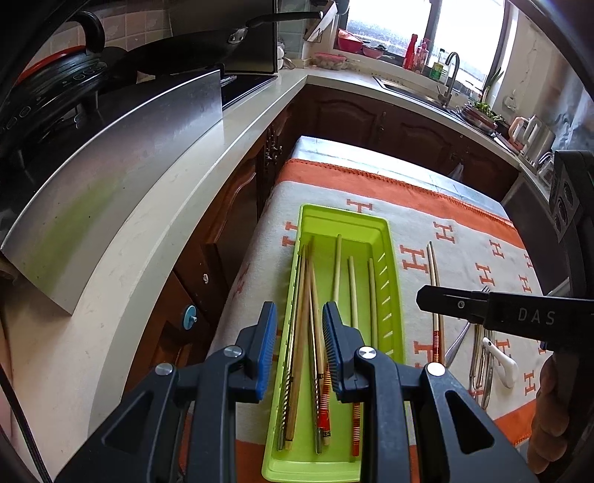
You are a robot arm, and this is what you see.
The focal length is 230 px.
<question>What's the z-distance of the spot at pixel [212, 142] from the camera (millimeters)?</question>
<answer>267 mm.</answer>
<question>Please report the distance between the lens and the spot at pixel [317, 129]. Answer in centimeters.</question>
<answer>83.6 cm.</answer>
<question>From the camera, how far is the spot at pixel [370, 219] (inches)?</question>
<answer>11.3 in.</answer>
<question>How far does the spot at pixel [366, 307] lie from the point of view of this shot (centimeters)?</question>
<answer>25.7 cm.</answer>
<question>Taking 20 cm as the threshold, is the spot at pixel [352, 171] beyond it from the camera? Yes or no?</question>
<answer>Yes.</answer>
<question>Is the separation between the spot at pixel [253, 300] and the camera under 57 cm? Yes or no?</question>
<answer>Yes.</answer>
